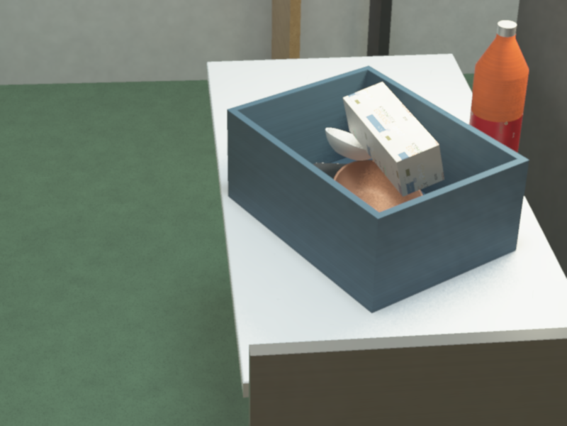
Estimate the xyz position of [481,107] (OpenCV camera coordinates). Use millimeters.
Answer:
(329, -175, 2016)

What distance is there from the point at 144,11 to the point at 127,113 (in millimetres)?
364

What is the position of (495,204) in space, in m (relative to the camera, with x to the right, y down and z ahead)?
(0.330, -0.014, 1.883)

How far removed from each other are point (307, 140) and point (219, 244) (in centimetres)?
136.1

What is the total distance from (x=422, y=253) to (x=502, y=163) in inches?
8.38

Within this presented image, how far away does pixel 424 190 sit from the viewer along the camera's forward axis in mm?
2111

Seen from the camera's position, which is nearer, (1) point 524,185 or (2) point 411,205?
(2) point 411,205

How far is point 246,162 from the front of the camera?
2007 mm

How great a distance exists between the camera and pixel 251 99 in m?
2.408

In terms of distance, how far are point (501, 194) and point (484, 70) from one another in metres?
0.231

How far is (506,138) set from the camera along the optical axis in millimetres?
2034

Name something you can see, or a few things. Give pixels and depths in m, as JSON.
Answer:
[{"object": "bowl", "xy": [346, 145], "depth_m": 1.995}]

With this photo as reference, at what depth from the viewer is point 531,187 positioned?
8.290 ft

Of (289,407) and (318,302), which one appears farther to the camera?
(318,302)

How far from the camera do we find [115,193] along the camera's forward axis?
3.684m

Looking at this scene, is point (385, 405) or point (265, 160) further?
point (265, 160)

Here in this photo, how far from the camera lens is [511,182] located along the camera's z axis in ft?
6.170

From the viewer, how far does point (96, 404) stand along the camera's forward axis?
113.66 inches
